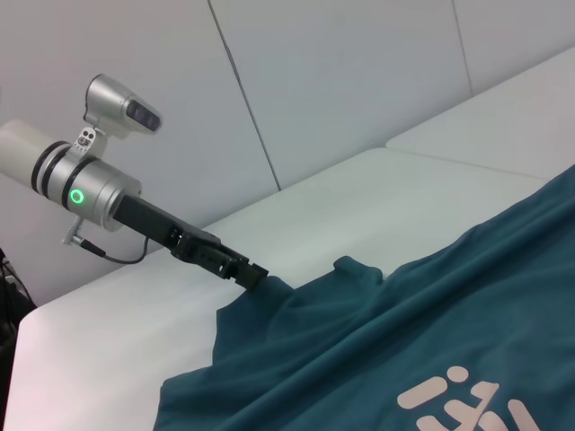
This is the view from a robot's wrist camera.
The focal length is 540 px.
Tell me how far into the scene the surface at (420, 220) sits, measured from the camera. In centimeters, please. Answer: 59.9
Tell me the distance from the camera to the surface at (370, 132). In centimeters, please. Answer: 89.8
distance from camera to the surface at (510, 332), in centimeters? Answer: 38.4
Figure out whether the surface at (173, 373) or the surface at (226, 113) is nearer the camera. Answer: surface at (173, 373)
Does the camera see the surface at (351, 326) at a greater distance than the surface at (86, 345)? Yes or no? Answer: No.
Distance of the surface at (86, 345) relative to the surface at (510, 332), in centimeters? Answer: 44.9
